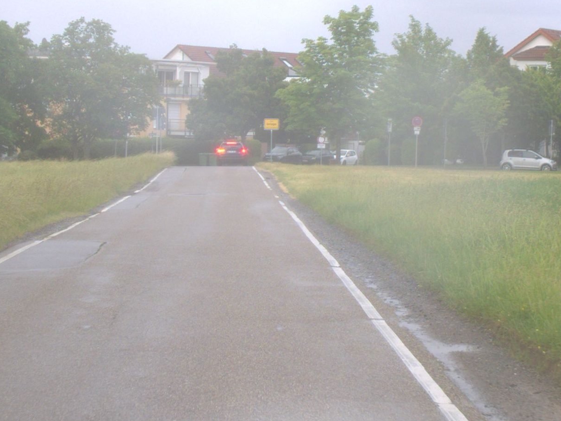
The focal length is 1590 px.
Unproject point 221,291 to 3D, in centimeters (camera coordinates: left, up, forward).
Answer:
(60, -81, 1611)

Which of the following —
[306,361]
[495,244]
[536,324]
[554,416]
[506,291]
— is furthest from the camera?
[495,244]

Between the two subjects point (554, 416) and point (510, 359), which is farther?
point (510, 359)

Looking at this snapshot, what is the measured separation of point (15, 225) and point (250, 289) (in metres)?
7.91

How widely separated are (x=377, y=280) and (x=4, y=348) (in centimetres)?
707

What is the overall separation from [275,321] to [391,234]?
929 cm

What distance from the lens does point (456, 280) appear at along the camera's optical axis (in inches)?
642

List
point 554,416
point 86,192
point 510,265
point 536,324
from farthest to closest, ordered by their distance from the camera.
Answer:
point 86,192
point 510,265
point 536,324
point 554,416

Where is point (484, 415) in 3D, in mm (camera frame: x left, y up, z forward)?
(-1223, -1215, 9536)

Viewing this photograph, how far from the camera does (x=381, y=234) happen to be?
2429cm

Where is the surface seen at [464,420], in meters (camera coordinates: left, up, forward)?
(-1.07, -1.21, 9.26)

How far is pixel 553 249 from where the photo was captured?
1645 cm

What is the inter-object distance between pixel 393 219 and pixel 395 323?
441 inches

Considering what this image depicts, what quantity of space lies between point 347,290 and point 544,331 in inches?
197

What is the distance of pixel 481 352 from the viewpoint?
1231 centimetres

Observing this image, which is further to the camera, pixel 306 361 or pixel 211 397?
pixel 306 361

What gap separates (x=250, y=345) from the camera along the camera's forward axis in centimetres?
1197

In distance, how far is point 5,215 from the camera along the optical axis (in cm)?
2342

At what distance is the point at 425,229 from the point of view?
21.7 m

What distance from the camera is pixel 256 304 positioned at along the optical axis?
15.2 metres

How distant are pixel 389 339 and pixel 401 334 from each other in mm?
342

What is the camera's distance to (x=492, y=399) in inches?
404

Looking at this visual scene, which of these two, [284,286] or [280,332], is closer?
[280,332]
